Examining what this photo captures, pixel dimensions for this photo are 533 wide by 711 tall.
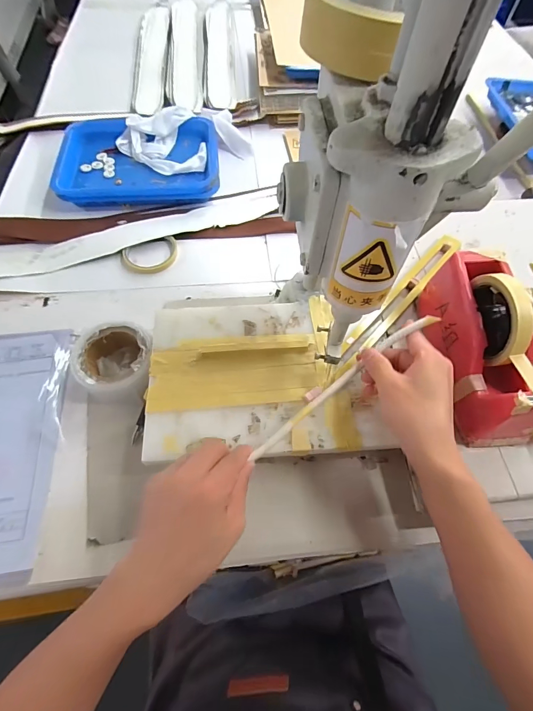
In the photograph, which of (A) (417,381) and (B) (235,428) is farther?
(B) (235,428)

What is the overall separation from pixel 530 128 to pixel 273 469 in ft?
1.247

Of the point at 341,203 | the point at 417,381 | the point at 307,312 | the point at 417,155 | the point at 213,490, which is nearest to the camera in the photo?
the point at 417,155

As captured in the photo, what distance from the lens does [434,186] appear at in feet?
0.669

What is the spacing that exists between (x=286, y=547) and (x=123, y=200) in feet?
2.001

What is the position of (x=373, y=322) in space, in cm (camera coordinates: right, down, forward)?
(13.8, -4.3, 46.2)

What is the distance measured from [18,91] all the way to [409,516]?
2.492 m

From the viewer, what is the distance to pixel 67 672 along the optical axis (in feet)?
0.863

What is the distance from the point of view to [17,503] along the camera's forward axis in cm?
40.0

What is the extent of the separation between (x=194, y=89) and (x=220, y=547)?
88.7 cm

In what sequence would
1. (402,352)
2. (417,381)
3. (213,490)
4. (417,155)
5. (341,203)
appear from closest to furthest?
1. (417,155)
2. (341,203)
3. (213,490)
4. (417,381)
5. (402,352)

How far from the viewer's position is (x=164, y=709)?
17.31 inches

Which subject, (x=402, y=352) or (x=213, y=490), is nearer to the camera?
(x=213, y=490)

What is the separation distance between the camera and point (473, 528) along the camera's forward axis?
305 mm

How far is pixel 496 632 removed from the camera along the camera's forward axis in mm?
300

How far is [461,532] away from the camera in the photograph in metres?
0.313

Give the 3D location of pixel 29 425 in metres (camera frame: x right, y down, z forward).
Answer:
(-0.294, 0.087, 0.443)

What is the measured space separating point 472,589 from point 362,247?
31.2 cm

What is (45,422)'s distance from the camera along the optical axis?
0.447 m

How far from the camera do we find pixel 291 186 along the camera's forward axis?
0.260 metres

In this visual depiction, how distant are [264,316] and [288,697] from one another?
43.2 centimetres

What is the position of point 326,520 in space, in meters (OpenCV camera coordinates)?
(0.069, 0.188, 0.408)
